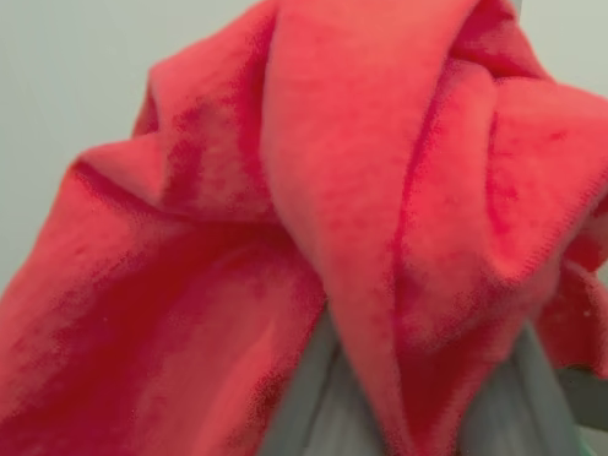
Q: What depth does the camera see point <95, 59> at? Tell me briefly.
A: About 68.6 cm.
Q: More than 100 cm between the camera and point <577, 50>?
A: No.
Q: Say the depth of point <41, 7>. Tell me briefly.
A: Depth: 65.0 cm.
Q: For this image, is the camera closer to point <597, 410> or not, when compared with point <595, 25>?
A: Yes.
